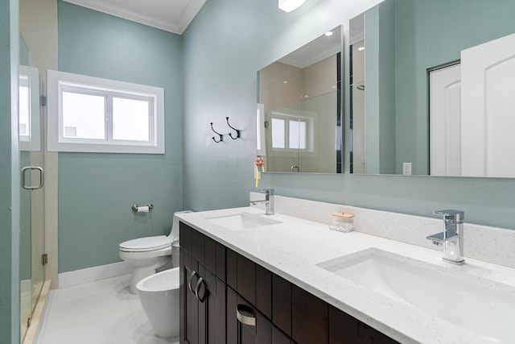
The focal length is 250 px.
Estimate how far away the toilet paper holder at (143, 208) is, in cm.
285.2
